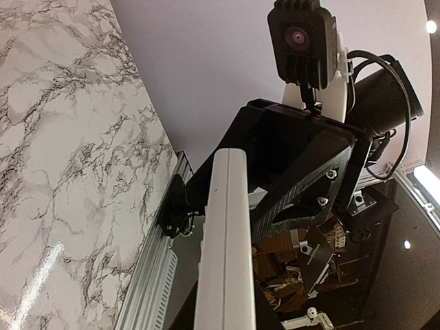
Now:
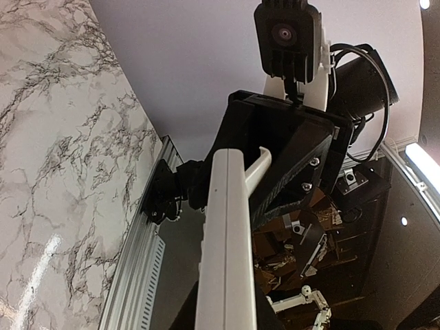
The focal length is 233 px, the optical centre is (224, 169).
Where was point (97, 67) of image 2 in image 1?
[120, 77]
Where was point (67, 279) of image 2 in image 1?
[83, 287]
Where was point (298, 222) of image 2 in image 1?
[305, 242]
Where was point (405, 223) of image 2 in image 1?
[408, 246]
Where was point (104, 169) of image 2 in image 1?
[123, 179]
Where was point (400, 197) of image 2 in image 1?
[403, 221]
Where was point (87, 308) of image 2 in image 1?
[101, 318]
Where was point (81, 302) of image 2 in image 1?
[95, 312]
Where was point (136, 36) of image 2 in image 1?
[158, 50]
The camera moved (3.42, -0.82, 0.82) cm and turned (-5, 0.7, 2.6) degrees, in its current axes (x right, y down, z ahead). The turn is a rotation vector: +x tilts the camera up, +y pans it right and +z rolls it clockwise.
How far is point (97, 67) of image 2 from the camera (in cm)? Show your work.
Match in image 1: (120, 77)
Lens distortion: too large to triangulate
Depth by eye ≈ 44.9 cm
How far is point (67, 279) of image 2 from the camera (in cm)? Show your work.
Match in image 1: (83, 287)
Lens distortion: too large to triangulate
Depth by eye ≈ 25.9 cm
